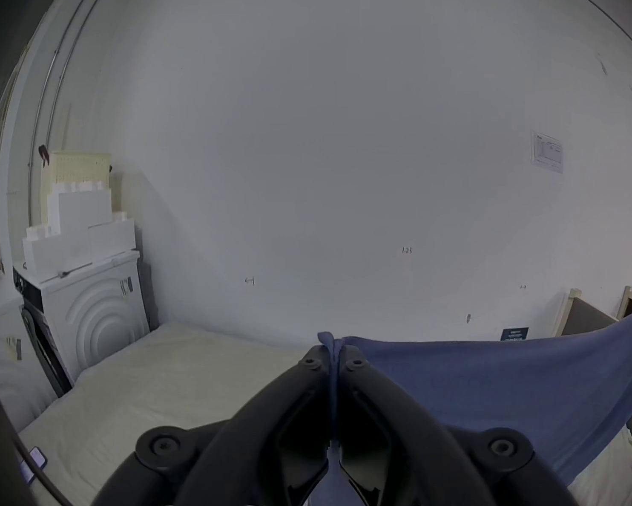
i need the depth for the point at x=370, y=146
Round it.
33in

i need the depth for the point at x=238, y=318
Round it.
43in

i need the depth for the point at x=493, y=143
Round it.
29in

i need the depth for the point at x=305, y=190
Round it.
36in

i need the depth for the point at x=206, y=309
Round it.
44in

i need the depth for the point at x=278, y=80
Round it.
33in

